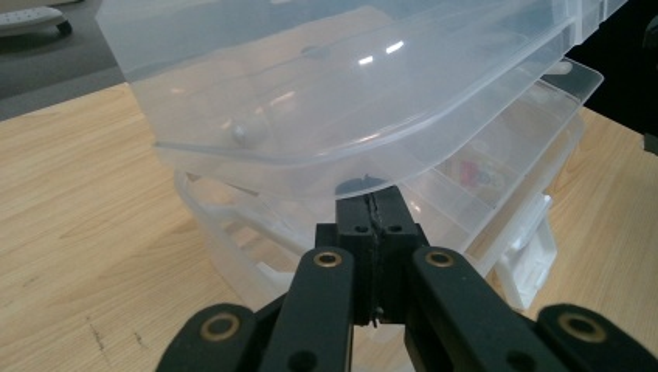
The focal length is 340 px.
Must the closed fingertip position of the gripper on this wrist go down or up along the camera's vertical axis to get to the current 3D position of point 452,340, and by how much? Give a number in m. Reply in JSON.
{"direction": "down", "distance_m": 0.019}

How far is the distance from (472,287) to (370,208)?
39 millimetres

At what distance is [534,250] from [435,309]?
0.232 m

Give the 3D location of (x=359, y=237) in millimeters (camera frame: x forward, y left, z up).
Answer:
(81, -8, -13)

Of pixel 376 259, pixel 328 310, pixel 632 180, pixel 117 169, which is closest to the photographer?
pixel 328 310

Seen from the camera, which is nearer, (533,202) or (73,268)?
(533,202)

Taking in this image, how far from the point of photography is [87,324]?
237mm

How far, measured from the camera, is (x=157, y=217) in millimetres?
301

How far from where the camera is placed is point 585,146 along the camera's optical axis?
452mm

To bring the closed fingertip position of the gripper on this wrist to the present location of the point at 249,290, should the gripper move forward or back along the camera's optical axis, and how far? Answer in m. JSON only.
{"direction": "forward", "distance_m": 0.138}

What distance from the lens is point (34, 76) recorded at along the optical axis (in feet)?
4.171

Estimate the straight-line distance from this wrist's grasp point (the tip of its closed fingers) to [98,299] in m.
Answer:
0.241

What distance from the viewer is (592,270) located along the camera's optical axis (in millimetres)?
320

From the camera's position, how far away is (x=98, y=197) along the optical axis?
0.306m

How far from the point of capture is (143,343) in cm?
23.5

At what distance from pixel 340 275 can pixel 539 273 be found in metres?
0.239

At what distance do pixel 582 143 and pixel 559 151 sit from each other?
8.75 inches

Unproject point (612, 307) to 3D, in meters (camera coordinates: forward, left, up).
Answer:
(0.296, -0.253, -0.109)

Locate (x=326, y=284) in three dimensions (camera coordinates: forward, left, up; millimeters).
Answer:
(65, 0, -19)

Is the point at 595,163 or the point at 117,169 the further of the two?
the point at 595,163

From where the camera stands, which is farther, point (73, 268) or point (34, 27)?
point (34, 27)

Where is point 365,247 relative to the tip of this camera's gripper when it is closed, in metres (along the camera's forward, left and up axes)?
(-0.031, 0.002, -0.008)

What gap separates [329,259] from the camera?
0.076 m

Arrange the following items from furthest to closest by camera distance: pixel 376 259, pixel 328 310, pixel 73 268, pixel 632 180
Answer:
pixel 632 180 → pixel 73 268 → pixel 376 259 → pixel 328 310

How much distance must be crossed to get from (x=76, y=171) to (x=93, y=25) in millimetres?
1661

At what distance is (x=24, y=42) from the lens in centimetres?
139.3

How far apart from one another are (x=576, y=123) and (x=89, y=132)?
49.3 centimetres
